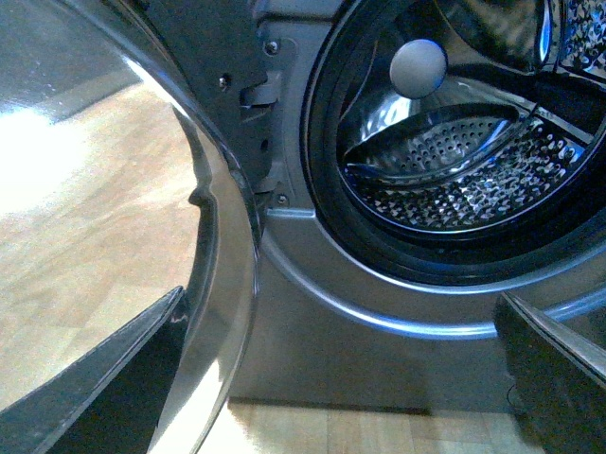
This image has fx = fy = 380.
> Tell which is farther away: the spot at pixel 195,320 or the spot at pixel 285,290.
The spot at pixel 285,290
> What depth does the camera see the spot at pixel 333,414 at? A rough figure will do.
64cm
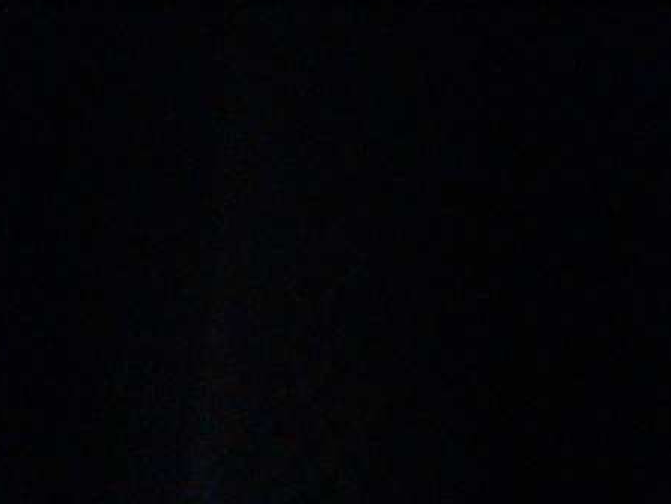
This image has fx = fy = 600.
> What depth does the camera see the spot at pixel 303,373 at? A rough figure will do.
6cm
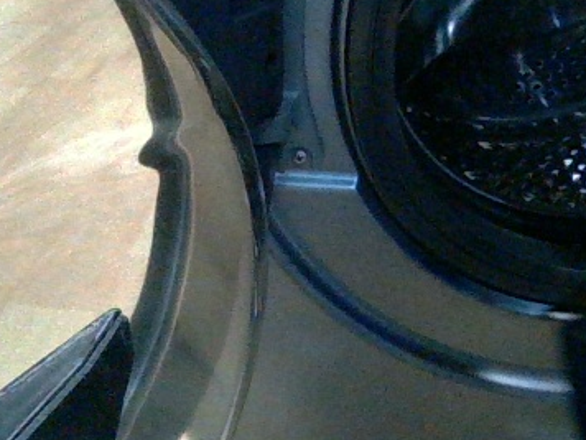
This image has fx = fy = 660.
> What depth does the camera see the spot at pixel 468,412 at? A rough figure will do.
52cm
